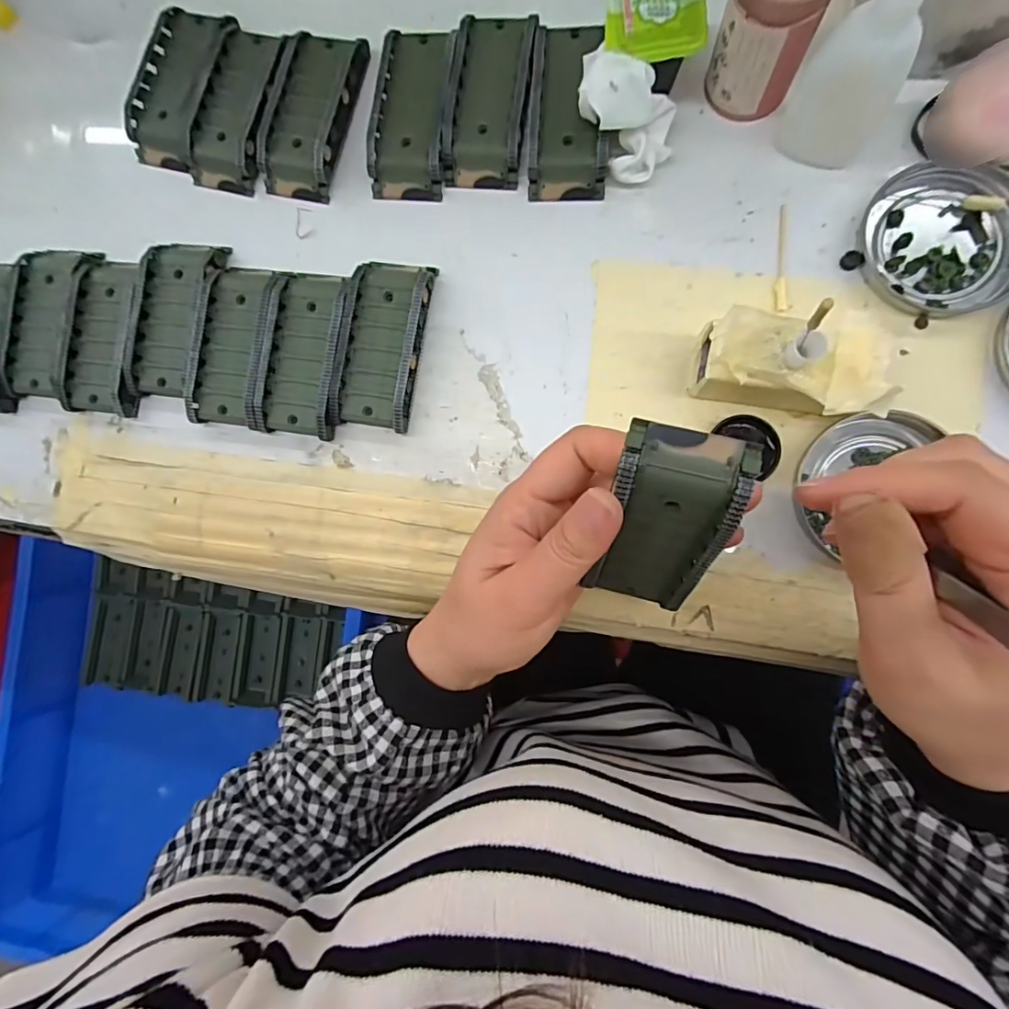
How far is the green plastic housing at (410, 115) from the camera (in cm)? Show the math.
Endpoints: (415, 33), (402, 200)
Real span ~ 9.7 cm
Span in the image = sqrt((415 - 402)**2 + (200 - 33)**2) = 168 px
Focal length ~ 510 px
Depth = focal length * real span / span in the image = 510 * 9.7 / 168 = 29.4 cm
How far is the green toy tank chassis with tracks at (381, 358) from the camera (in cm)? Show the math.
Endpoints: (396, 264), (366, 425)
Real span ~ 9.2 cm
Span in the image = sqrt((396 - 366)**2 + (425 - 264)**2) = 164 px
Depth = focal length * real span / span in the image = 510 * 9.2 / 164 = 28.6 cm
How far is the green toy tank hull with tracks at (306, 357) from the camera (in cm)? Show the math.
Endpoints: (313, 275), (296, 434)
Real span ~ 9.2 cm
Span in the image = sqrt((313 - 296)**2 + (434 - 275)**2) = 160 px
Depth = focal length * real span / span in the image = 510 * 9.2 / 160 = 29.3 cm
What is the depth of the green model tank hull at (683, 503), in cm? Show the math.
Endpoints: (714, 432), (660, 607)
Real span ~ 7.2 cm
Span in the image = sqrt((714 - 660)**2 + (607 - 432)**2) = 183 px
Depth = focal length * real span / span in the image = 510 * 7.2 / 183 = 20.1 cm
